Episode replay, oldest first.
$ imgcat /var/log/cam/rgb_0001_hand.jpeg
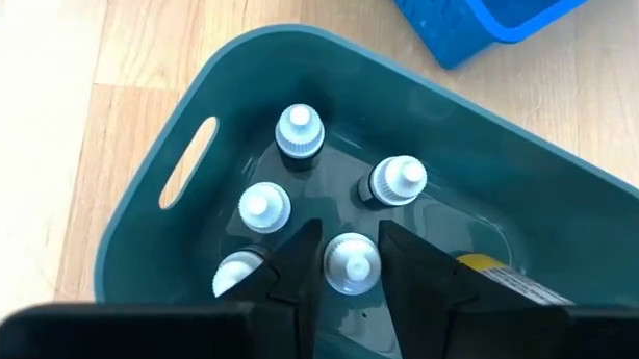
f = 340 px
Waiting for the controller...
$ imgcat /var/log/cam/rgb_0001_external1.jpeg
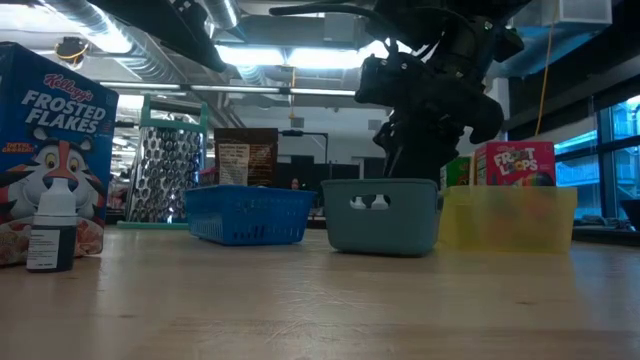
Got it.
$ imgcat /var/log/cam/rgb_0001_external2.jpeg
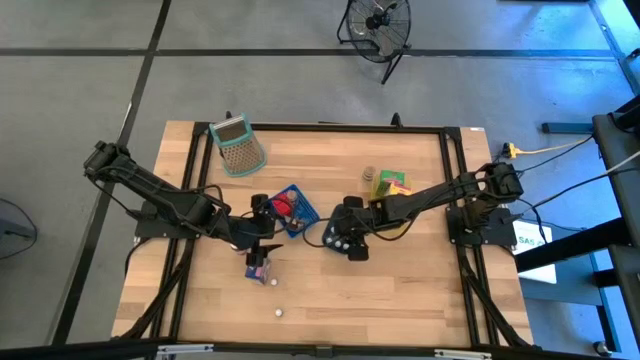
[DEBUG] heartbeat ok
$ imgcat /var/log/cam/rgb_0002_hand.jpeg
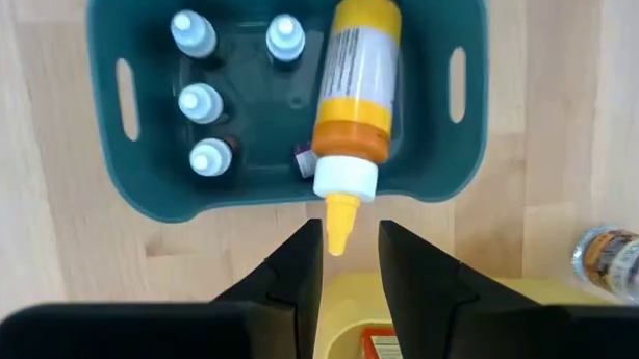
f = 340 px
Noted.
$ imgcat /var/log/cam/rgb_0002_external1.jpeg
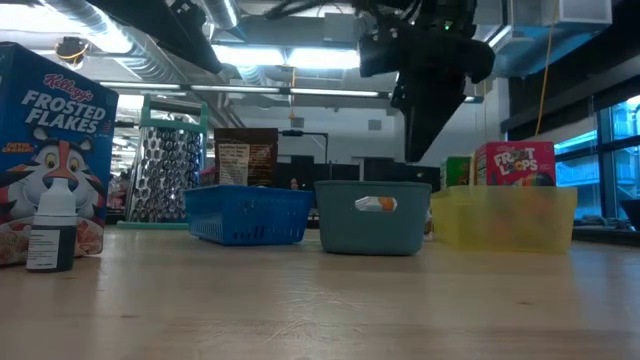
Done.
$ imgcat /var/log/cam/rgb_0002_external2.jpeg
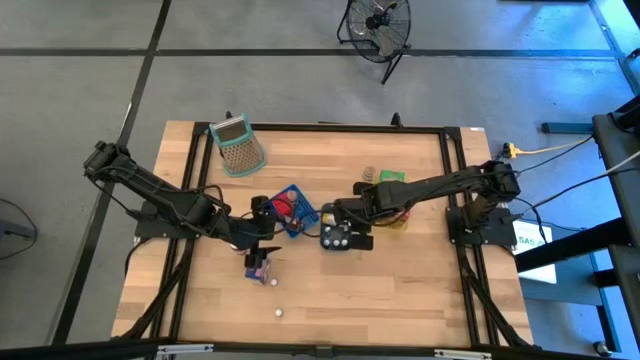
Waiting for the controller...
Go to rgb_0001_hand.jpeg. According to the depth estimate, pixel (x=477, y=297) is 60 mm from the camera.
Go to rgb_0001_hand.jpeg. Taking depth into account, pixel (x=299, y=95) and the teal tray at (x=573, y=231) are 114 mm apart.
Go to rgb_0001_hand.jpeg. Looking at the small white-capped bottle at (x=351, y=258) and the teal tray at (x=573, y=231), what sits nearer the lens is the small white-capped bottle.
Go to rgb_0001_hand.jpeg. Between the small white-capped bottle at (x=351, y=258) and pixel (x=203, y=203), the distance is 70 mm.
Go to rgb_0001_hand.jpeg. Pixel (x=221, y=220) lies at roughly 146 mm from the camera.
